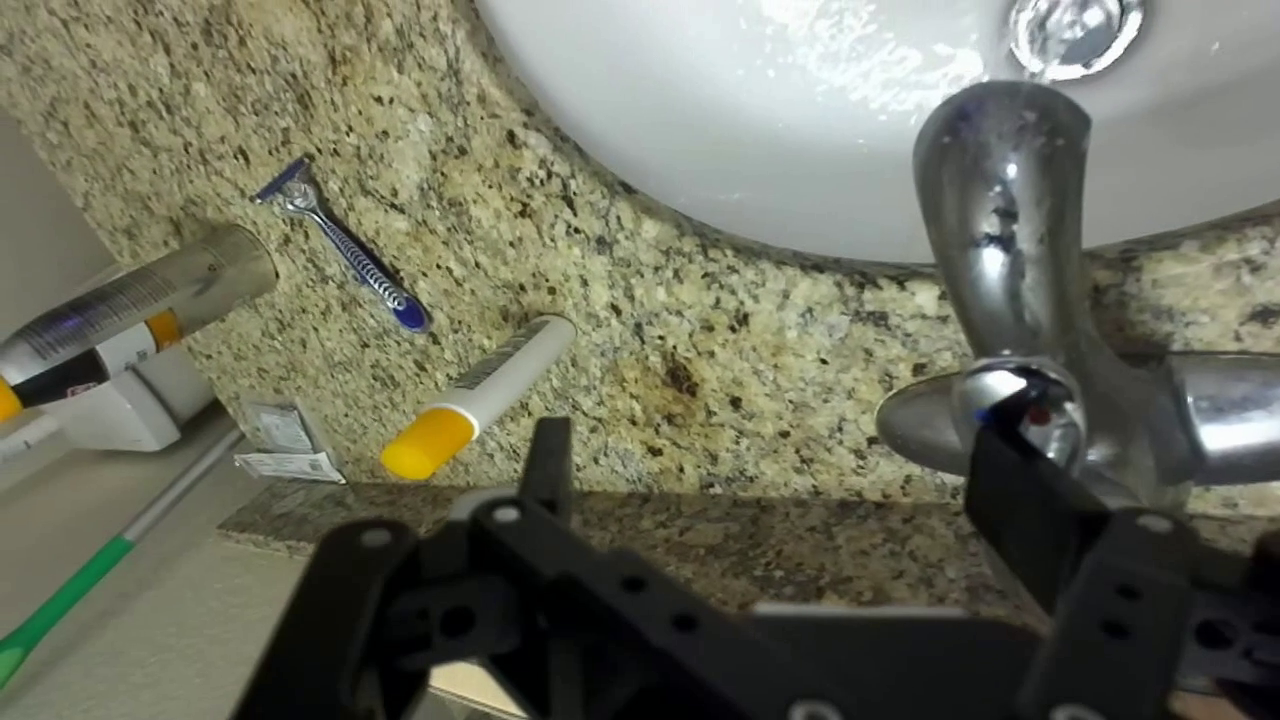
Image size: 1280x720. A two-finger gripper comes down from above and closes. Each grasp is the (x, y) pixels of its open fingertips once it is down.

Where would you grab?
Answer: [[343, 262], [382, 240]]

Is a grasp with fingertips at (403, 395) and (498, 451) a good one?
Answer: Yes

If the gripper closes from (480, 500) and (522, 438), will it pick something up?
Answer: No

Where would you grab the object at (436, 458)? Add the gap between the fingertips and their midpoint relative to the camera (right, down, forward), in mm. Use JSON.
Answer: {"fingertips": [[432, 384], [464, 456]], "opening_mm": 42, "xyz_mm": [-89, 27, 342]}

